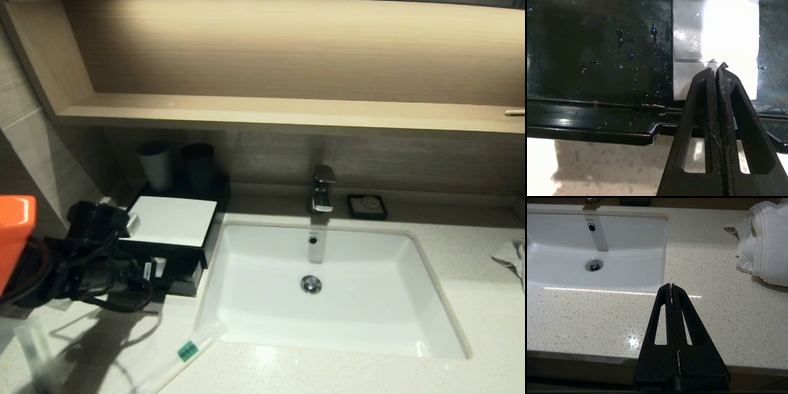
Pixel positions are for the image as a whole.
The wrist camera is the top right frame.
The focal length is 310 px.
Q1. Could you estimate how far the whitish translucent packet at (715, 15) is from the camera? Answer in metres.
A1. 0.131 metres

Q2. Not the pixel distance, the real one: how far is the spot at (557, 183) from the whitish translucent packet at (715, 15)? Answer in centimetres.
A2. 11.4 centimetres

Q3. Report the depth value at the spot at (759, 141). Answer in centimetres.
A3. 9.4 centimetres

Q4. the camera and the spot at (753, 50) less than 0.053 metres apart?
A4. no

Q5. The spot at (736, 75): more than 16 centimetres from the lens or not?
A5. no

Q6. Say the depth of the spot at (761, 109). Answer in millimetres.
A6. 140 millimetres

